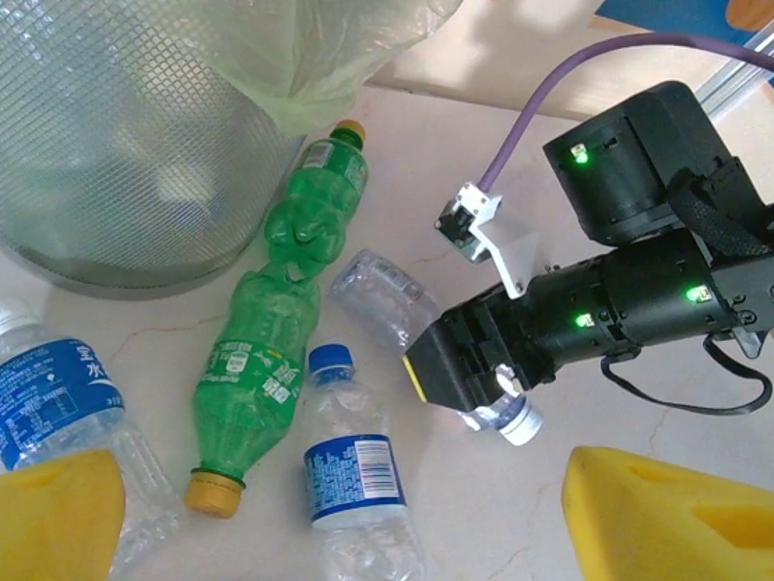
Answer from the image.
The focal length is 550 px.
In terms of the image's left and right, which way does the green bottle at [250, 386] go to reach the blue-capped bottle at [370, 552]?

Right

quick one: in the image, would the blue-capped bottle at [370, 552] go down or up to get to the green bottle at [250, 386]?

Up

Will moving the gripper forward by 6cm overshoot the blue-capped bottle at [370, 552] at the fingertips? Answer yes or no.

No

